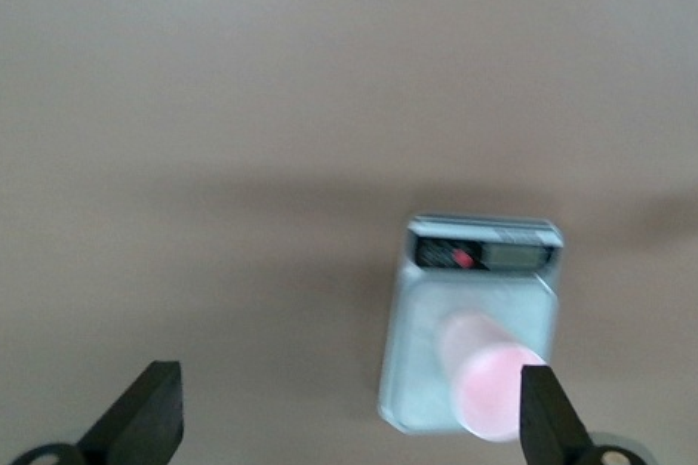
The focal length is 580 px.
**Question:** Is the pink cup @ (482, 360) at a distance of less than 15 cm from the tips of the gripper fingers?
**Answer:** No.

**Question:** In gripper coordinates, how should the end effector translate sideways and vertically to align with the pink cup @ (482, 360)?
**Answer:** Right by 7.8 cm / down by 10.8 cm.

